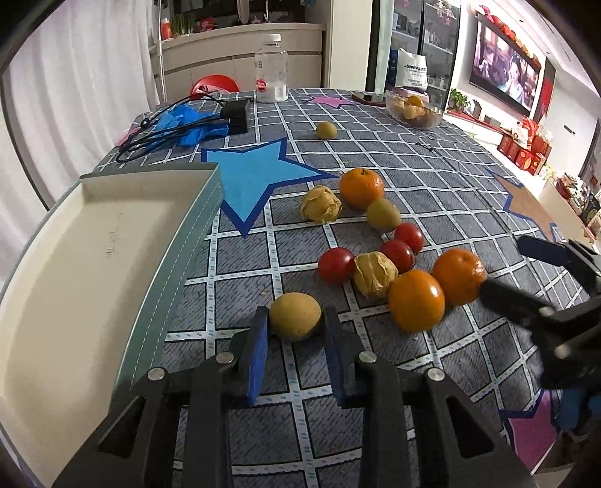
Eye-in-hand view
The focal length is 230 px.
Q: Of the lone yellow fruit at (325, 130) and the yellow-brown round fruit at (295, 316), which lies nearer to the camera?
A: the yellow-brown round fruit
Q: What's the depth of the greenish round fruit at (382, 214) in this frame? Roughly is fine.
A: 16 cm
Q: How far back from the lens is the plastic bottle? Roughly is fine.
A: 34 cm
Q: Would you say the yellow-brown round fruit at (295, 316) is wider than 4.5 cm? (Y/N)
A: N
